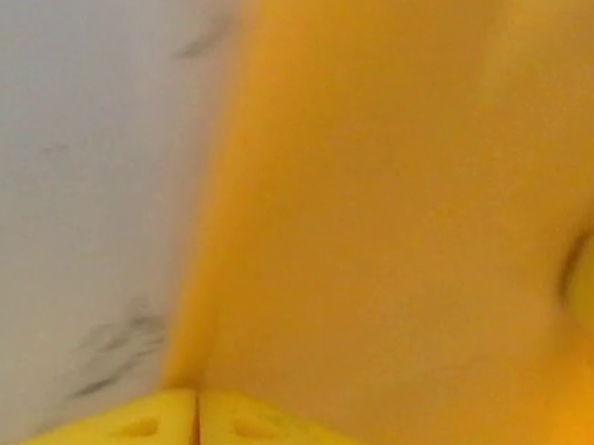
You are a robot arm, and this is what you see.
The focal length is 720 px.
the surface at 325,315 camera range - 10 centimetres.
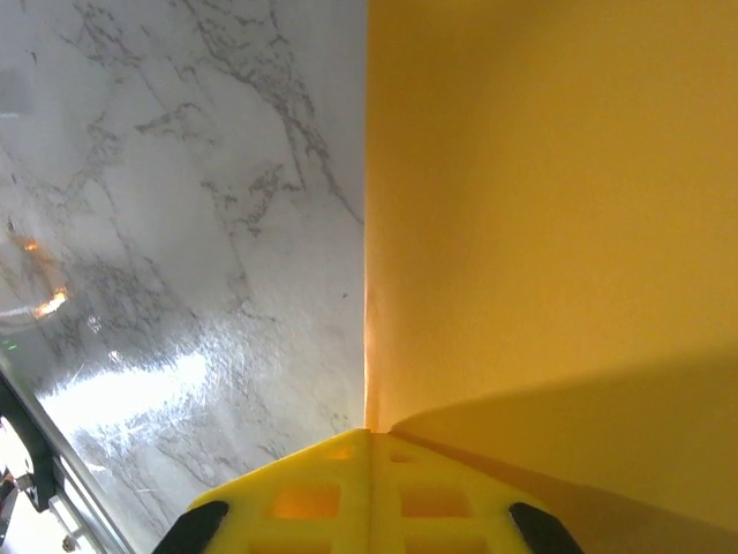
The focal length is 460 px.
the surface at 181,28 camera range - 9 centimetres.
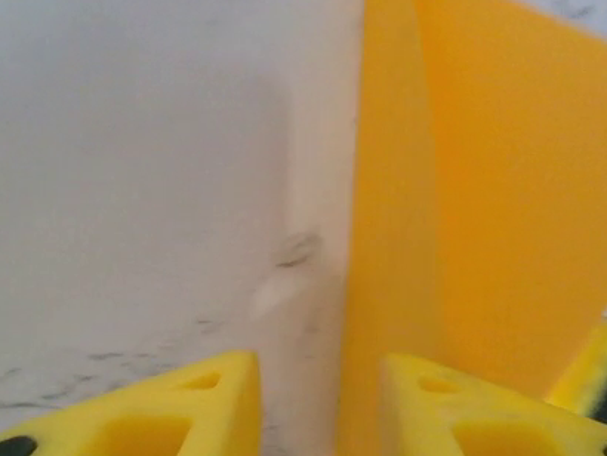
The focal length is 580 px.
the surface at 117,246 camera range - 11 centimetres.
